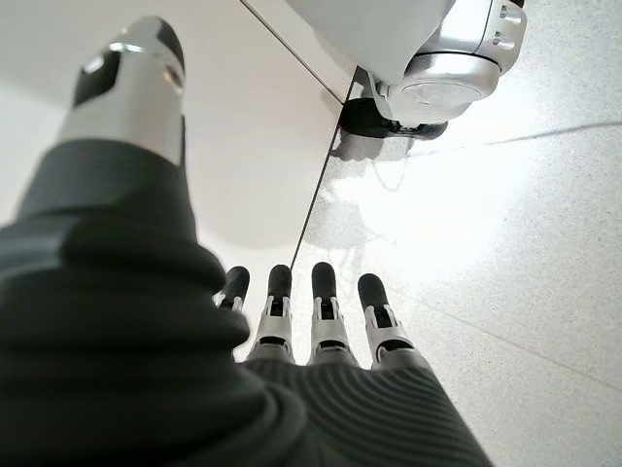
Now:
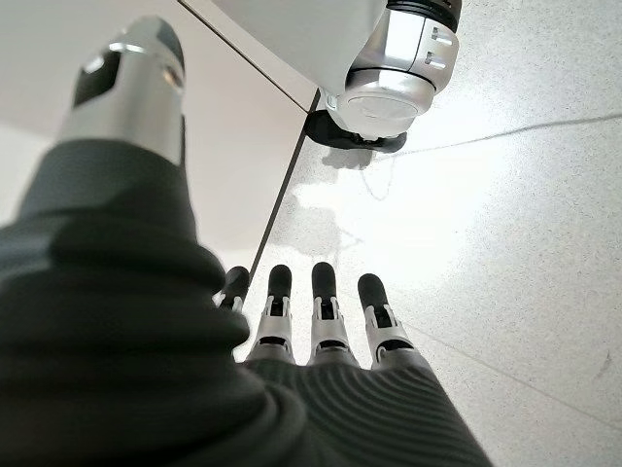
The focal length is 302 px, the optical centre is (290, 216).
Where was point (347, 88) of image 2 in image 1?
[406, 74]
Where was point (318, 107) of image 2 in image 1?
[352, 98]
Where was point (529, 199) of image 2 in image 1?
[585, 181]
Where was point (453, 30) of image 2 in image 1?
[521, 8]
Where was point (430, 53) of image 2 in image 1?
[498, 33]
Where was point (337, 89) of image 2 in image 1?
[394, 76]
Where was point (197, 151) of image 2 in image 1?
[247, 151]
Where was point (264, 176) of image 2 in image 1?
[302, 172]
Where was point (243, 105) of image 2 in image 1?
[286, 101]
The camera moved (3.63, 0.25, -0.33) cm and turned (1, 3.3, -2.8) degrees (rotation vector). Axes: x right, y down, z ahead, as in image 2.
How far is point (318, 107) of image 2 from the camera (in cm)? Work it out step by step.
Same point in image 1: (352, 98)
Lens distortion: small
Without the rotation = (352, 98) rotated by (-1, -3.3, 2.8) degrees = (339, 108)
Parallax in x = 339 - 318 = 21 px
Pixels from centre = 339 - 290 = 49 px
Depth = (focal length · move right - pixels from centre · move ahead) / parallax = (302 · 3.63 - 49 · (-0.33)) / 21 = (1096.26 - (-16.17)) / 21 = 1112.43 / 21 = 53.0 cm
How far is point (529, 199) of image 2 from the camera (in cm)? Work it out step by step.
Same point in image 1: (585, 181)
Lens distortion: too large to triangulate
Depth by eye ≈ 51.4 cm
